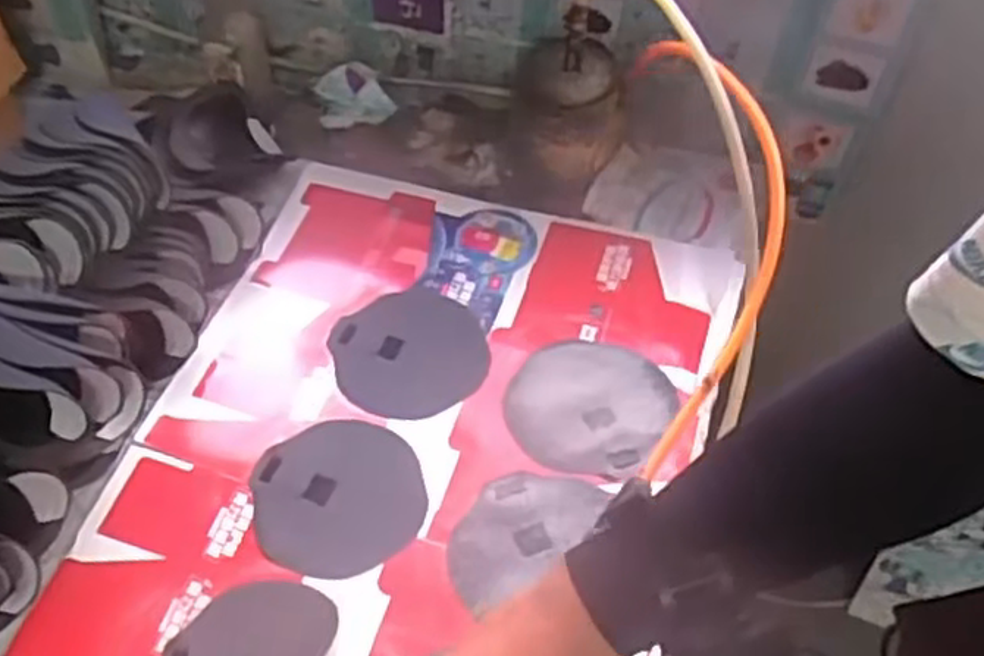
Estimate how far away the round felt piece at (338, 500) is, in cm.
81.7
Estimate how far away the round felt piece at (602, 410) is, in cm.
86.5
